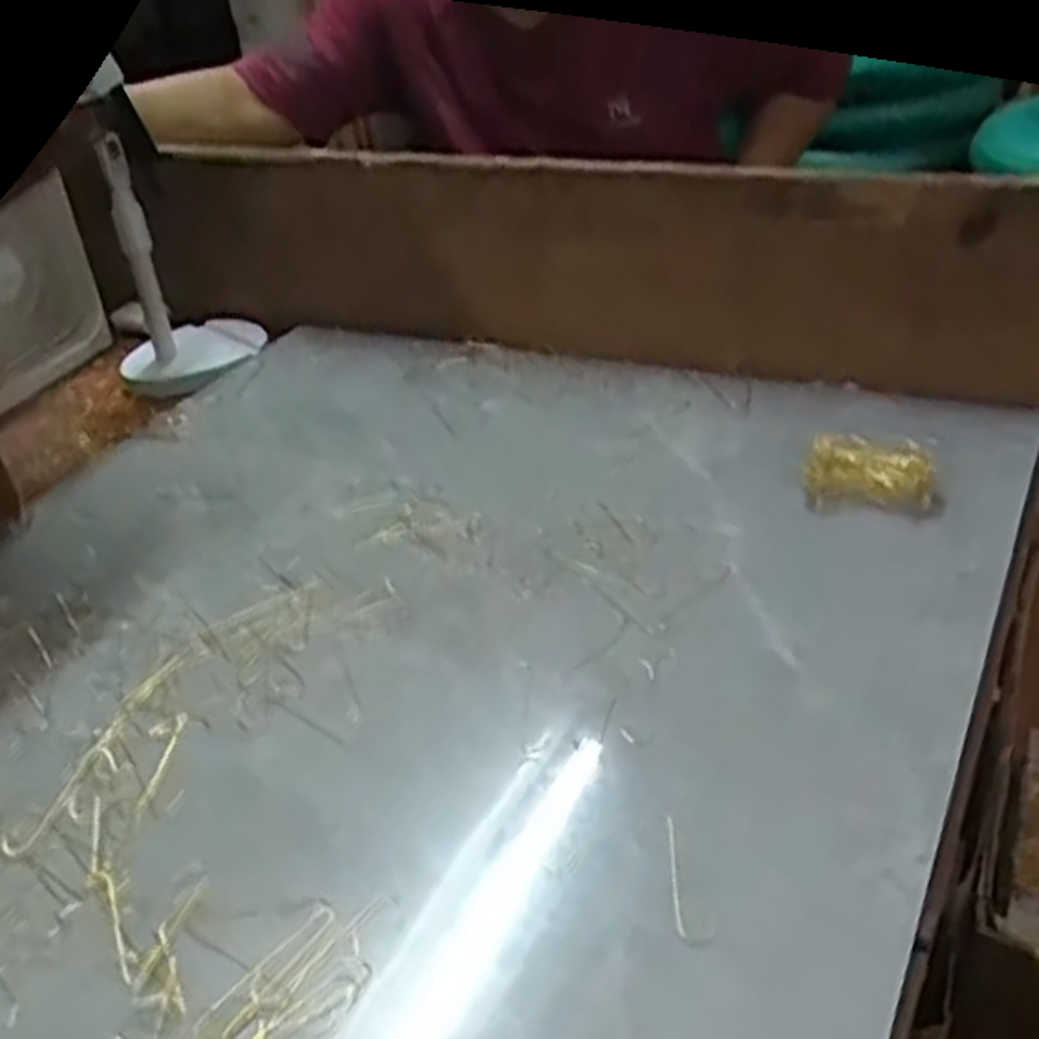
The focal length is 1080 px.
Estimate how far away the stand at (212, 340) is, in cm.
90.0
